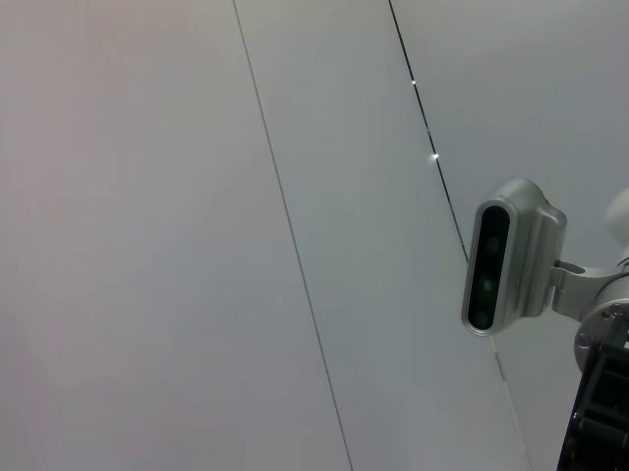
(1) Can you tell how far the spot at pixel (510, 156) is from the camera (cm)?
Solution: 86.7 centimeters
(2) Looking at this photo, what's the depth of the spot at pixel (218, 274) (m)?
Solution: 0.563 meters
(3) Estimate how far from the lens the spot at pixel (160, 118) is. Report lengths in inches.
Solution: 21.8 inches
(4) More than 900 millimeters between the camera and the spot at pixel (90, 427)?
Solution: No
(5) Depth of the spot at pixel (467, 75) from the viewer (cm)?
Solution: 88.0 centimeters
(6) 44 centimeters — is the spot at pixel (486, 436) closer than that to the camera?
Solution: No
